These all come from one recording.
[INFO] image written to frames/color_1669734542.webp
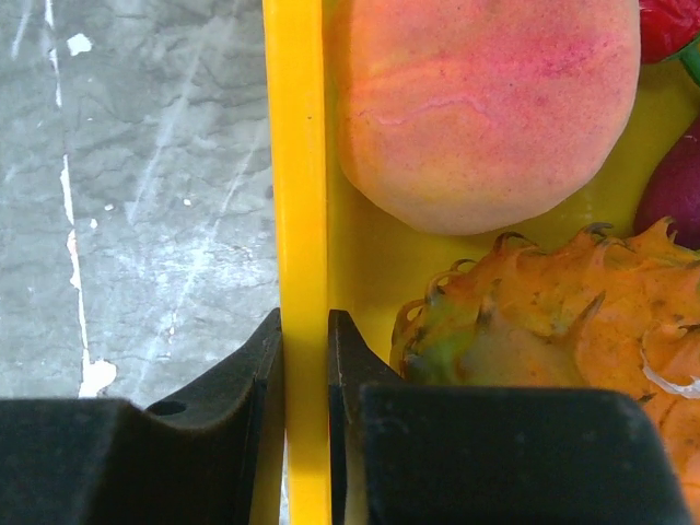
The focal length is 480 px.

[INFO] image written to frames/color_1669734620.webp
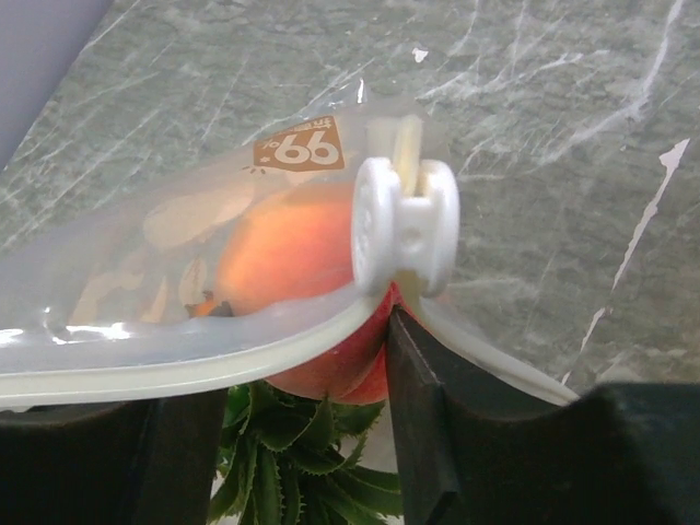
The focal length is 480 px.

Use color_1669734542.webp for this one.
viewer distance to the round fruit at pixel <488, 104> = 9.4cm
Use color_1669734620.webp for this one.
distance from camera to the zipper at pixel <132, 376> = 8.8cm
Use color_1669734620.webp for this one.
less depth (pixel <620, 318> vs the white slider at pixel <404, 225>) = the white slider at pixel <404, 225>
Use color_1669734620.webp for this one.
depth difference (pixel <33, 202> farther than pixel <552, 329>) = 13.9cm
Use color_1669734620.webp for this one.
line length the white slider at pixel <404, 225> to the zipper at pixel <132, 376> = 6.7cm
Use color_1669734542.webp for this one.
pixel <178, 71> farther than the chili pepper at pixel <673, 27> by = 2.6cm
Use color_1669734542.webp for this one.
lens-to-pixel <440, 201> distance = 10.6cm
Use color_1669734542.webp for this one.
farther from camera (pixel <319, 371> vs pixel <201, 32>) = pixel <201, 32>
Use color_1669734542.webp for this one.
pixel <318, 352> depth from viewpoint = 12.1cm
